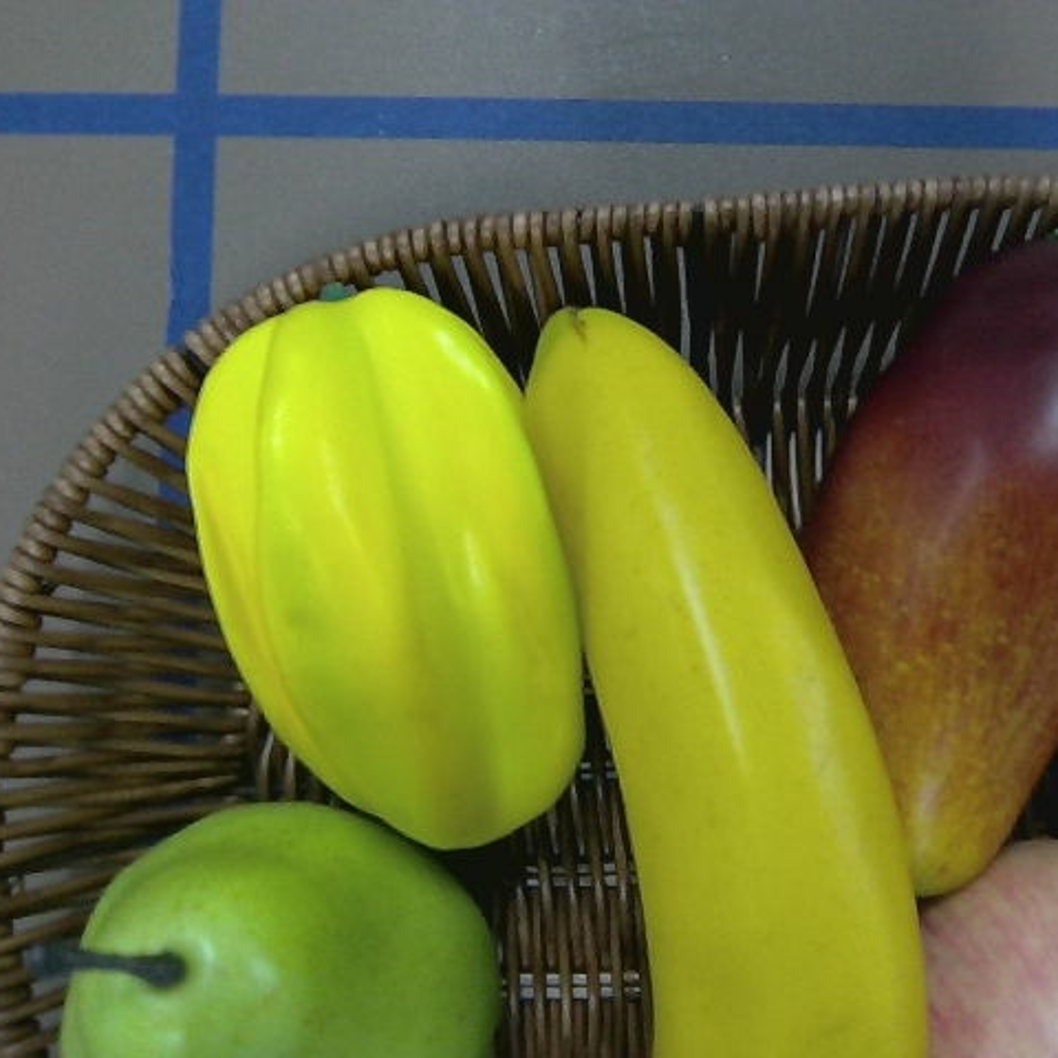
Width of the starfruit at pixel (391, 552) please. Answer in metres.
Somewhere near 0.059 m.
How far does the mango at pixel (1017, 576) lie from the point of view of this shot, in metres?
The depth is 0.172 m.
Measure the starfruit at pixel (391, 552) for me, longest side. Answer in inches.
Best guess, 3.9 in.
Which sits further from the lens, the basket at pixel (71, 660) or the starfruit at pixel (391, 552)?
The basket, I'd say.
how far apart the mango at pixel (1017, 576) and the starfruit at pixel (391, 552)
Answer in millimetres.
About 104 mm.
